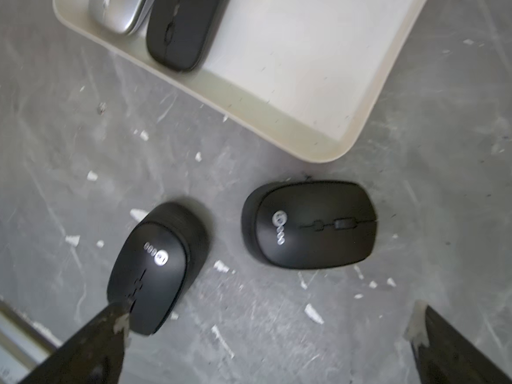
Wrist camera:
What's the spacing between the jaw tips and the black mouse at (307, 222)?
The gap between the jaw tips and the black mouse at (307, 222) is about 11.8 centimeters.
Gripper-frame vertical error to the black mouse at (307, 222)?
The gripper's vertical error to the black mouse at (307, 222), expressed in its own frame, is 4.8 centimeters down.
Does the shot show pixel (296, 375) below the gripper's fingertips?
Yes.
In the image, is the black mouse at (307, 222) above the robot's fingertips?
Yes.
